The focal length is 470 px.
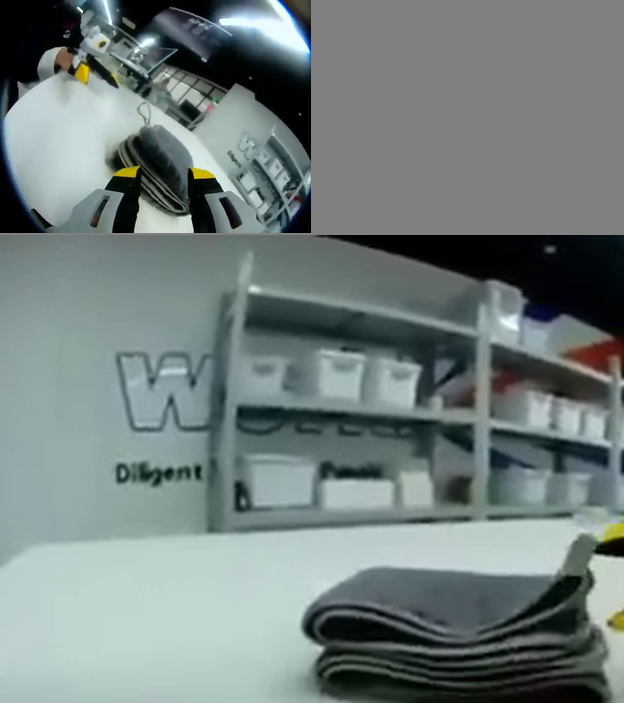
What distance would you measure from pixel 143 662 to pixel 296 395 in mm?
2304

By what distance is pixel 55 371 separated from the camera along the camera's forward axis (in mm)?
2408

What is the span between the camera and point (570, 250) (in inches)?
120.78

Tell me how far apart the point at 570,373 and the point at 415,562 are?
10.981 ft

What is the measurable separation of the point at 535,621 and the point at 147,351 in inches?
111.25

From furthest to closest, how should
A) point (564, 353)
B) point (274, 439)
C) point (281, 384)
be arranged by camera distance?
point (564, 353) > point (274, 439) > point (281, 384)

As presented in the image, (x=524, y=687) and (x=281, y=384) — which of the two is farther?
(x=281, y=384)

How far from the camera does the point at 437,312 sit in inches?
133.39

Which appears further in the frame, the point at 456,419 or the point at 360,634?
the point at 456,419

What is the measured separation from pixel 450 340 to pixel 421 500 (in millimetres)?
1097

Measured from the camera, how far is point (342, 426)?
10.244ft

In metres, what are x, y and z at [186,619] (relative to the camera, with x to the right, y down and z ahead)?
(-0.129, 0.140, 0.431)

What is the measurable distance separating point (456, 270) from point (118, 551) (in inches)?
138.61

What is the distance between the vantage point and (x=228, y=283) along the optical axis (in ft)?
9.336

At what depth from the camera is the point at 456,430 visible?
11.132 feet

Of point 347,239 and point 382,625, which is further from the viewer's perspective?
point 347,239

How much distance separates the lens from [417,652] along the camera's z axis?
0.245 metres

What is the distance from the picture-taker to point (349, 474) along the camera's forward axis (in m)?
3.143

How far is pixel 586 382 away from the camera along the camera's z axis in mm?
3522

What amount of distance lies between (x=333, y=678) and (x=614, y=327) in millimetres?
5296

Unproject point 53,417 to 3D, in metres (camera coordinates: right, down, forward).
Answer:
(-1.539, -0.348, 2.413)

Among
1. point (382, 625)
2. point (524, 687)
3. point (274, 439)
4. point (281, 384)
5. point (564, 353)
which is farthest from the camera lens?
point (564, 353)

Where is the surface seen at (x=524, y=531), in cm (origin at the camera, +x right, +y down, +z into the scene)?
(54.5, 15.5, 109.9)
